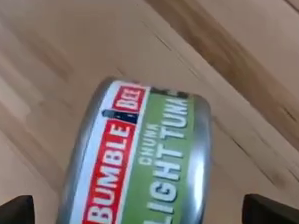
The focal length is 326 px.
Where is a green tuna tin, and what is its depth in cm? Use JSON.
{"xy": [131, 212], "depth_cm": 7.7}
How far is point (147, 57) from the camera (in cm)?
15.9
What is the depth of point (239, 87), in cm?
15.3
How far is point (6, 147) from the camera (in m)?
0.170
